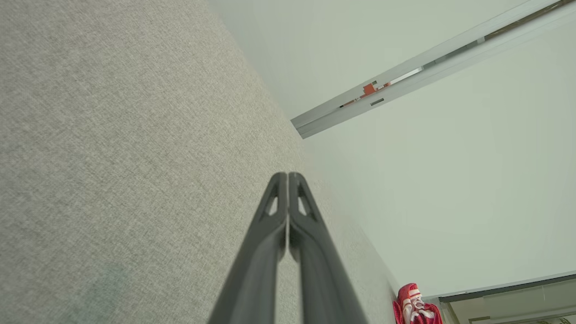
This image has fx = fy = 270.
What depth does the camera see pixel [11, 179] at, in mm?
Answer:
119 mm
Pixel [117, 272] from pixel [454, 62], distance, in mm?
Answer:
759 mm
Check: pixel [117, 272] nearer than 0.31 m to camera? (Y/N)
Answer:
Y
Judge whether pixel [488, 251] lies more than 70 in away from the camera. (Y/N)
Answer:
N
